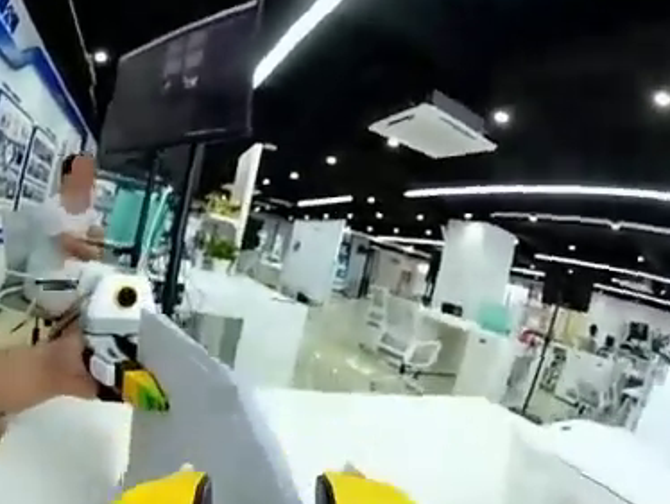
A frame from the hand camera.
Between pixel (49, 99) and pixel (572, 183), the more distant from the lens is pixel (572, 183).
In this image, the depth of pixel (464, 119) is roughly 10.0 ft.
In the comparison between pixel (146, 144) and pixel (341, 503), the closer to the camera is pixel (341, 503).
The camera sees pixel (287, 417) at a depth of 2.1 ft.
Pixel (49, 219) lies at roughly 5.4 ft from the camera.
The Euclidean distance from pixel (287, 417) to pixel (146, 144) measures 2.6 ft.
